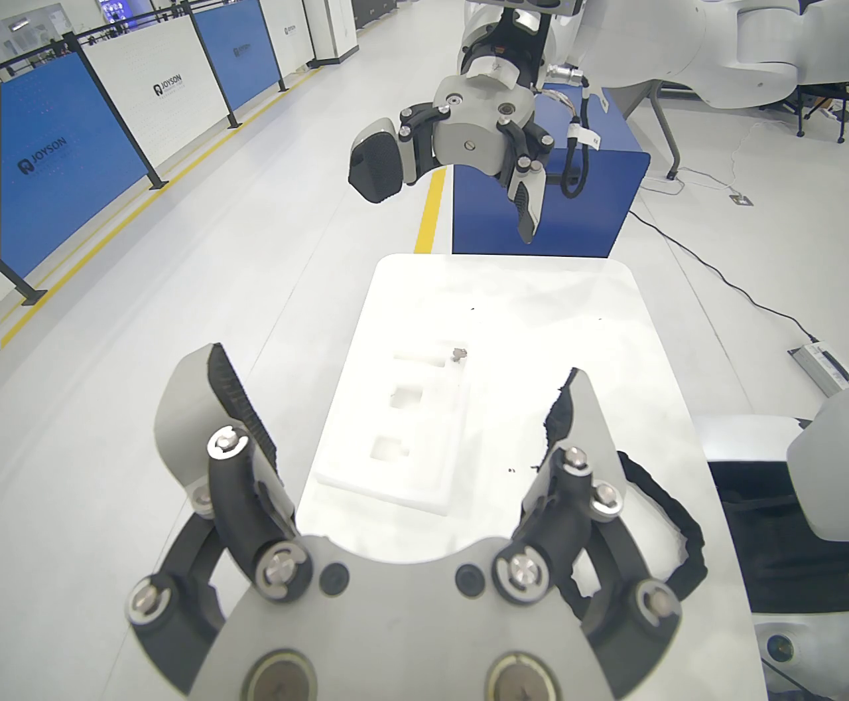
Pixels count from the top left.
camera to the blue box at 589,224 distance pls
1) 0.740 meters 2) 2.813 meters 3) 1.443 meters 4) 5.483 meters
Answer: 1
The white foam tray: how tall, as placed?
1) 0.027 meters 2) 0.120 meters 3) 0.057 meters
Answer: 1
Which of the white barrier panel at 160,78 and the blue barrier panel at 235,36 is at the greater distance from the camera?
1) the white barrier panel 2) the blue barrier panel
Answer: 2
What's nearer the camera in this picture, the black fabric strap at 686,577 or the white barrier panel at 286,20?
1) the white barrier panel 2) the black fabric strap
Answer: 2
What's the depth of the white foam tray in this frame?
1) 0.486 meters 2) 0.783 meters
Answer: 1
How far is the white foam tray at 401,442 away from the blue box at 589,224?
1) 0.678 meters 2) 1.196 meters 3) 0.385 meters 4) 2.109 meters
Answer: 1
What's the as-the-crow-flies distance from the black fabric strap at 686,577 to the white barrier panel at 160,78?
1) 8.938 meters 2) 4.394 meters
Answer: 2
